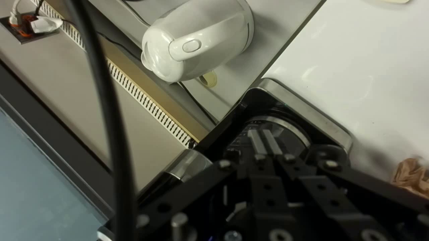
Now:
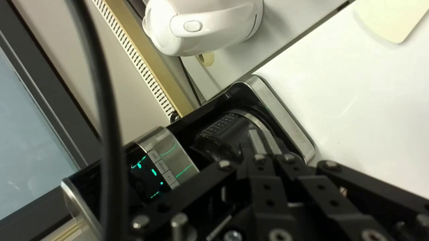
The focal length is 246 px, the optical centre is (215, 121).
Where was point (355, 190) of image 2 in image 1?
on the gripper
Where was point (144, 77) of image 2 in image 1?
[153, 114]
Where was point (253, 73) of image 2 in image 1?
[262, 77]
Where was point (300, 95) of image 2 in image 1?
[318, 85]
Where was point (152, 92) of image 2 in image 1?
[165, 126]
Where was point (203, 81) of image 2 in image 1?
[211, 104]
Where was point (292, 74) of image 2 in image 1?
[303, 65]
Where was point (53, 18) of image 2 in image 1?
[55, 81]
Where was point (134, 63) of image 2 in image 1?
[141, 103]
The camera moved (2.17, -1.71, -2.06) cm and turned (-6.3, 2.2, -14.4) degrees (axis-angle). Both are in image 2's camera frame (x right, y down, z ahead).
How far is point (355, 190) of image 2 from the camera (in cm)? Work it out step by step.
Match in image 1: it moves with the camera, so can't triangulate
Depth by eye ≈ 11.0 cm
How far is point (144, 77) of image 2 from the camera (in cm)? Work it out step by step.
Match in image 1: (153, 114)
Lens distortion: small
With the camera's turn undone = (153, 114) rotated by (6.3, -2.2, 14.4) degrees = (149, 70)
Shift in y = 70 − 77 = -7 px, too small to triangulate
Depth by eye ≈ 72.0 cm
